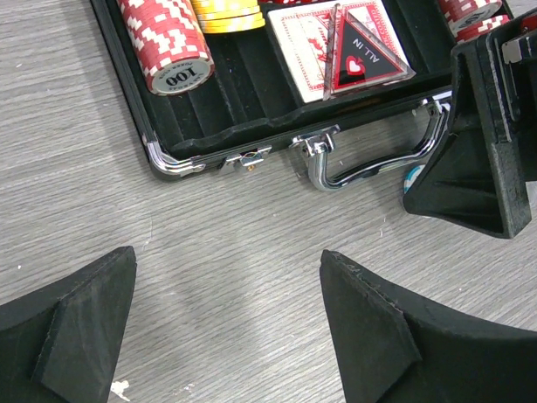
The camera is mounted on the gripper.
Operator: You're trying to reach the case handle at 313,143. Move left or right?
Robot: right
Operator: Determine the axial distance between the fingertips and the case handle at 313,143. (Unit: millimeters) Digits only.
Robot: 92
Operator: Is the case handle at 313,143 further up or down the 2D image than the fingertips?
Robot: up
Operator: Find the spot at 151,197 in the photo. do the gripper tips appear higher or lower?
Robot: lower
